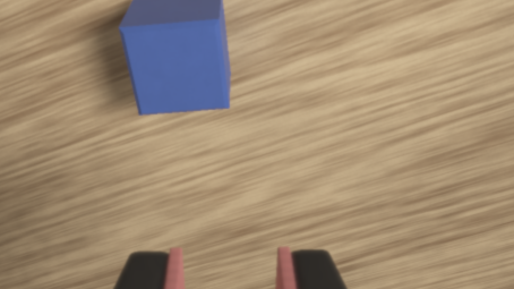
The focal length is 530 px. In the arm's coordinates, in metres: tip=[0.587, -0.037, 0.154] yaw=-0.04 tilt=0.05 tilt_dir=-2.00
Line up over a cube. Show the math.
Cube: at (178, 52)
Spot straight below the gripper: (235, 41)
Error right in the picture ≈ -0.016 m
Error up in the picture ≈ 0.007 m, after correcting for the viewing angle (in raw pixels, the point is below the landing spot)
Picture right, in the arm's axes = (cos(yaw), sin(yaw)) = (cos(-0.04), sin(-0.04)) = (0.999, -0.040)
Picture up, in the arm's axes = (-sin(yaw), cos(yaw)) = (0.040, 0.999)
Move = error right * picture right + error up * picture up = -0.016 * (0.999, -0.040) + 0.007 * (0.040, 0.999) = (-0.016, 0.008) m
New position = tip + move = (0.587, -0.037) + (-0.016, 0.008) = (0.571, -0.029) m
Length of the move = sqrt((-0.016)^2 + 0.008^2) = 0.018 m
Lined up already (within 0.02 m)? 0.018 < 0.02, so yes
